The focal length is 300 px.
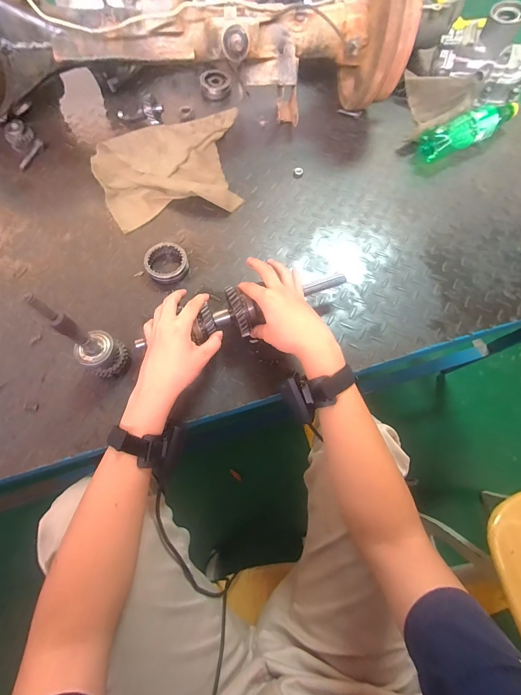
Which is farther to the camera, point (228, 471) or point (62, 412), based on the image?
point (228, 471)

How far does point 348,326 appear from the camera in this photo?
49.8 cm

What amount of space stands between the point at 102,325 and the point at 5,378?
152mm

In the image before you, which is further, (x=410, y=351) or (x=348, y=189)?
(x=348, y=189)

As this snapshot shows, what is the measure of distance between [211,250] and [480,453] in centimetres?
130.9

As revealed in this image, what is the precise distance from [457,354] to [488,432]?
1.503ft

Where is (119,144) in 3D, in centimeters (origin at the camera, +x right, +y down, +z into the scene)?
(-28.2, -40.6, 60.0)

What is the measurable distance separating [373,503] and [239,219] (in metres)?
0.51

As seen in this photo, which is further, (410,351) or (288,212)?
(288,212)

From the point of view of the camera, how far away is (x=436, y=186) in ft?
2.07

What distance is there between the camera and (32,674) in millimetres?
256

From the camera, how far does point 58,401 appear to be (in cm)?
43.8

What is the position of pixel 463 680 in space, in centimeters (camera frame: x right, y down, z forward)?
(15.1, 24.8, 22.4)

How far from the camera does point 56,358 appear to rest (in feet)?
1.51

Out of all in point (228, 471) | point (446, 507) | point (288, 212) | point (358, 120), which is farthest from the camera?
point (446, 507)

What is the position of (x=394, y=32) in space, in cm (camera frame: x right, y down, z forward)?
(22.5, -53.0, 50.4)

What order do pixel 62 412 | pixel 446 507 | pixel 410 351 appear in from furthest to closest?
1. pixel 446 507
2. pixel 410 351
3. pixel 62 412

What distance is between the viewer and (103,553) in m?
0.30

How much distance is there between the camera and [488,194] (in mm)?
628

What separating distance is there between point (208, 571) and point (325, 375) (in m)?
0.74

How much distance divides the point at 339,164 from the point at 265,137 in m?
0.18

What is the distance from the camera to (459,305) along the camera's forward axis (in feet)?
1.67

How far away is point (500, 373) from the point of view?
1.21 metres
